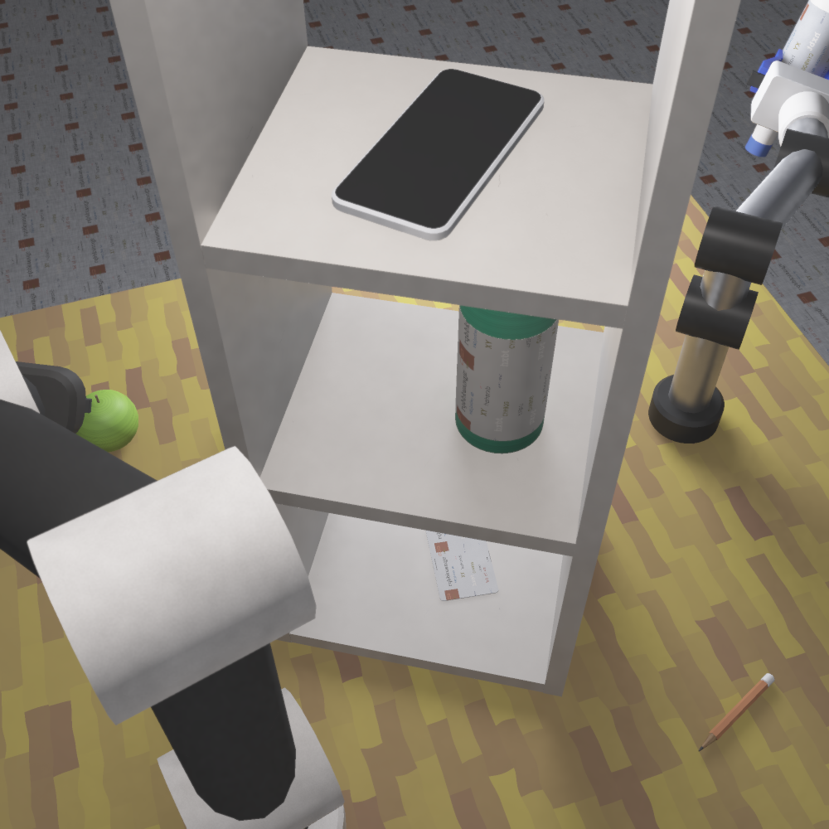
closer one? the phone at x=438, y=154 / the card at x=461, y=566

That would be the phone.

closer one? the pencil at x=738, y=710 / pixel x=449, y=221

That would be pixel x=449, y=221.

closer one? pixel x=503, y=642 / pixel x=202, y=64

That would be pixel x=202, y=64.

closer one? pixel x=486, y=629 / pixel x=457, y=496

That would be pixel x=457, y=496.

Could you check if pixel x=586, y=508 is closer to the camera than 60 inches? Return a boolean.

True

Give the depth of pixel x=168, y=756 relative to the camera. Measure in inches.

Somewhere near 26.6 inches.

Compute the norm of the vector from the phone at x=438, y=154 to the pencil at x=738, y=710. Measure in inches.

I get 21.4 inches.

